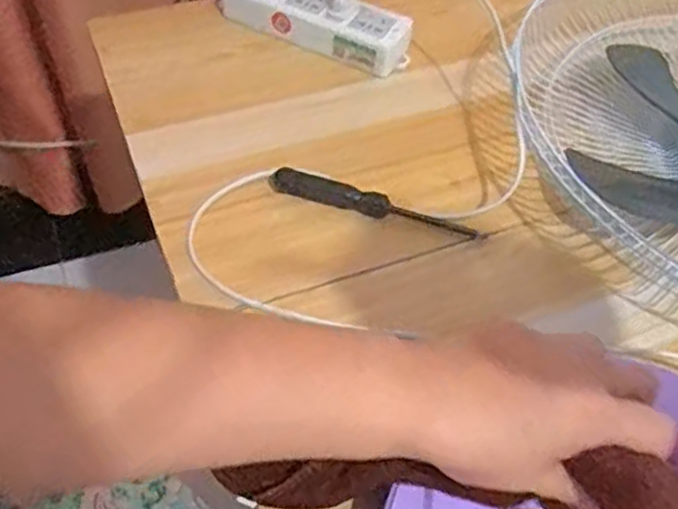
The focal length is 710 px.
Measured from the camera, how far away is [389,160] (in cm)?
56.1

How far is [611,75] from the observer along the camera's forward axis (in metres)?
0.617

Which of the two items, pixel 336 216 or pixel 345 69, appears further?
pixel 345 69

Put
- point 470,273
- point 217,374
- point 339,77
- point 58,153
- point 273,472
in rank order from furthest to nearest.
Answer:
point 58,153 → point 339,77 → point 470,273 → point 273,472 → point 217,374

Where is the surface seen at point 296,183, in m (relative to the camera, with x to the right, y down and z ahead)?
(-0.032, -0.053, 0.537)

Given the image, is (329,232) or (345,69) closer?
(329,232)

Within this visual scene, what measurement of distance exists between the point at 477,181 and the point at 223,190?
0.646 feet

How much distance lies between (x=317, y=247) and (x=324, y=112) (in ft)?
0.457

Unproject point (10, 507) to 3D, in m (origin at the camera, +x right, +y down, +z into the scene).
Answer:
(-0.213, 0.164, 0.460)

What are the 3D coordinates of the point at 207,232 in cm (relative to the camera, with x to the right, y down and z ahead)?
(-9.3, -1.5, 50.4)

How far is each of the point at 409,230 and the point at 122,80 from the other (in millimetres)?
277

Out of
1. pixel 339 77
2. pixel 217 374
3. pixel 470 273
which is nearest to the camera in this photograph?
pixel 217 374

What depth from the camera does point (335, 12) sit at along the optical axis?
614 millimetres

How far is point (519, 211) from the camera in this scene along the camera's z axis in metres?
0.530

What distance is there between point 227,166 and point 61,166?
0.636 meters

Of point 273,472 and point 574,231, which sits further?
point 574,231

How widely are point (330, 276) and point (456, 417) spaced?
20.2 centimetres

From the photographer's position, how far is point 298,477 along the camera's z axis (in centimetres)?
39.0

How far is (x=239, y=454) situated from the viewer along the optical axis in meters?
0.285

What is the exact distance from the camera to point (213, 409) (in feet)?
0.877

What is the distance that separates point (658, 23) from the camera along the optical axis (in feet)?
2.205

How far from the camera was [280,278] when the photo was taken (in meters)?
0.485

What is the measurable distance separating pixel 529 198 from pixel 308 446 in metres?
0.319
